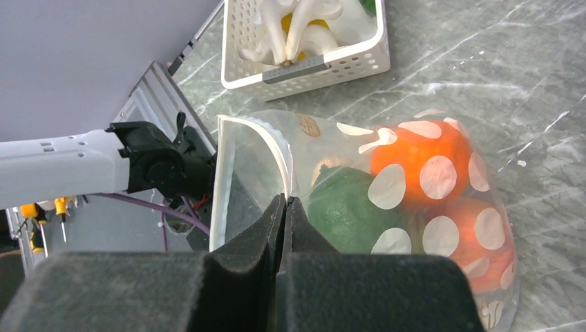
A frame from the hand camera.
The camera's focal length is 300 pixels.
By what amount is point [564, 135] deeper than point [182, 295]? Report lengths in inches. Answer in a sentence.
Depth difference is 9.8 in.
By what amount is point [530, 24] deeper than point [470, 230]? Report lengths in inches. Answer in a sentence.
Depth difference is 3.6 in.
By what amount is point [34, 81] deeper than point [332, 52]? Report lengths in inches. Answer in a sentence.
Depth difference is 7.6 in.
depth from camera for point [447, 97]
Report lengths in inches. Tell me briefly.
Approximately 13.2 in.
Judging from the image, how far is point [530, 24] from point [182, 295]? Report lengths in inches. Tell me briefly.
16.1 in
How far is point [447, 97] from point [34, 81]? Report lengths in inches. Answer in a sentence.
My estimate is 25.7 in.
